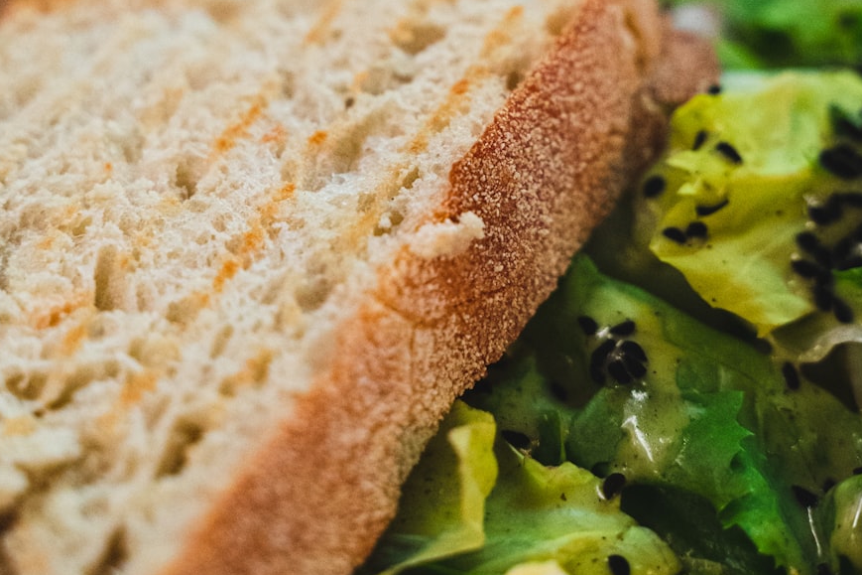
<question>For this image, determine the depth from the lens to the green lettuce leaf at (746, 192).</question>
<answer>0.234 m</answer>
